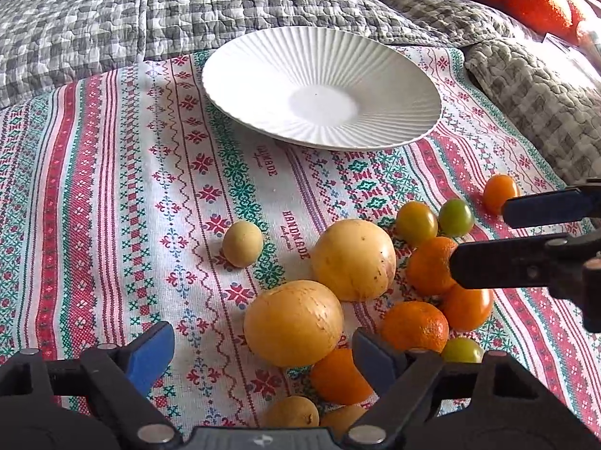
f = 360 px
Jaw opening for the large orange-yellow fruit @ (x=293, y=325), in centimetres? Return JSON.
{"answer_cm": 4.9}
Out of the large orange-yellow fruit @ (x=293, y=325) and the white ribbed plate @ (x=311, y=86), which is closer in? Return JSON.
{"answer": "large orange-yellow fruit"}
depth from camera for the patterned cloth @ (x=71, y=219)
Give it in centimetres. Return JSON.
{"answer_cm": 23.2}
